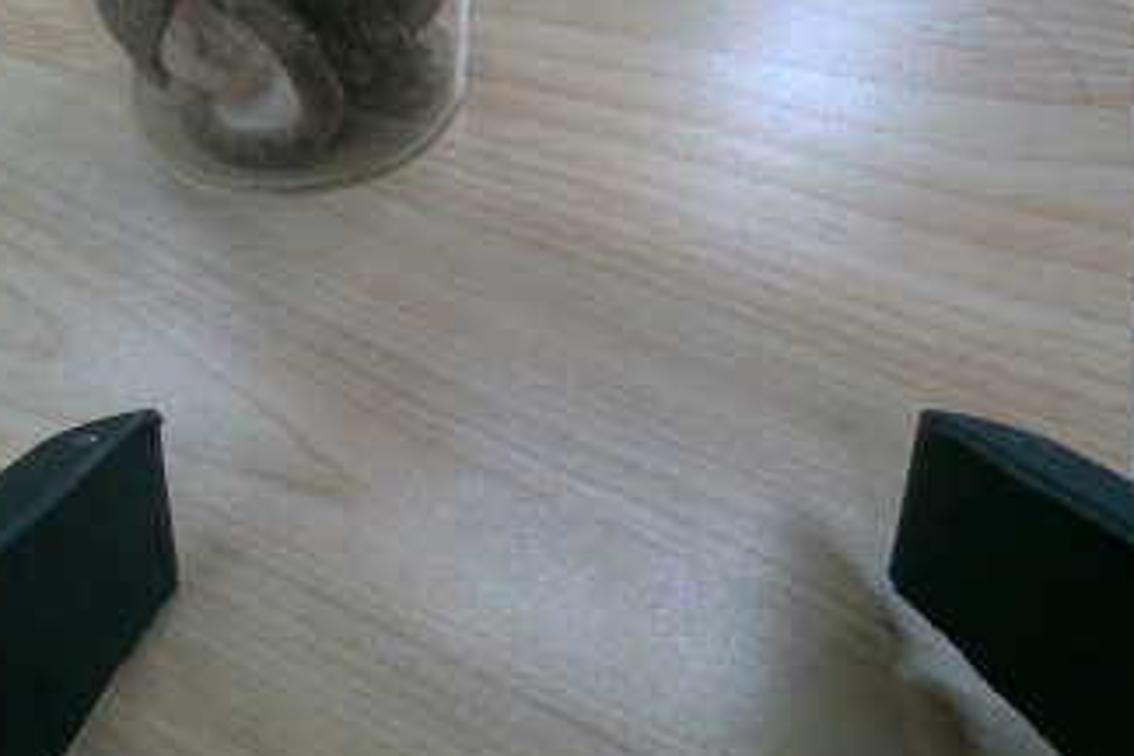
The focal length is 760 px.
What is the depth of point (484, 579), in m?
0.098
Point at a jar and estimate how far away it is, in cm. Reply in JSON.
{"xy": [292, 64], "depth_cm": 11.2}
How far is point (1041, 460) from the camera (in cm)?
7.2
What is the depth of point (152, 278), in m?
0.120
